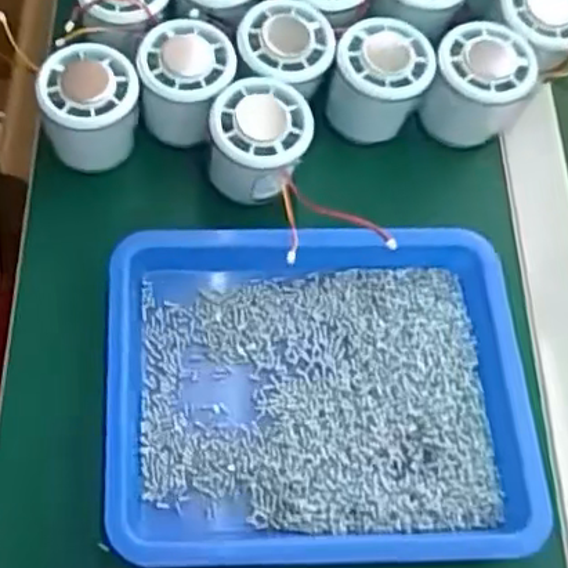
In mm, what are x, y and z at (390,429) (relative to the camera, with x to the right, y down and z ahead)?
(55, 76, 432)

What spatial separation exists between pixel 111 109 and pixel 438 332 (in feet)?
0.72

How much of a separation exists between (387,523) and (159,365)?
0.14m

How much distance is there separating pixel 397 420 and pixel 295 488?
6.7 cm

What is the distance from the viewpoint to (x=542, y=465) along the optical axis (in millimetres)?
439

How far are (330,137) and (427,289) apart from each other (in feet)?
0.39

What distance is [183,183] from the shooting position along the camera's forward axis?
485 mm

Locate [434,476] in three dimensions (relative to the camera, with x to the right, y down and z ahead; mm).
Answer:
(76, 98, 425)

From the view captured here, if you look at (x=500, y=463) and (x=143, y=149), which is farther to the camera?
(x=143, y=149)

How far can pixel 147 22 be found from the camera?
45.7cm

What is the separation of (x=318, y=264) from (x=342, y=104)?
0.356 feet

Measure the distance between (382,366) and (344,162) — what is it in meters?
0.14

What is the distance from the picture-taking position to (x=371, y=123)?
1.650 ft

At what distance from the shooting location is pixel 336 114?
19.63 inches

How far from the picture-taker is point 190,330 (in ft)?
1.44

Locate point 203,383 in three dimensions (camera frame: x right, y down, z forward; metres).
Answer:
(-0.044, 0.054, 0.431)

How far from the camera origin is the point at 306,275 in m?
0.46

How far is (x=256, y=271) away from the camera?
1.494ft

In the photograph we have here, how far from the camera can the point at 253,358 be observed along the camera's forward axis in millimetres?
439

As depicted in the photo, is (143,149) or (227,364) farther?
(143,149)

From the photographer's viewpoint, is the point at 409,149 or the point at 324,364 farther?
the point at 409,149
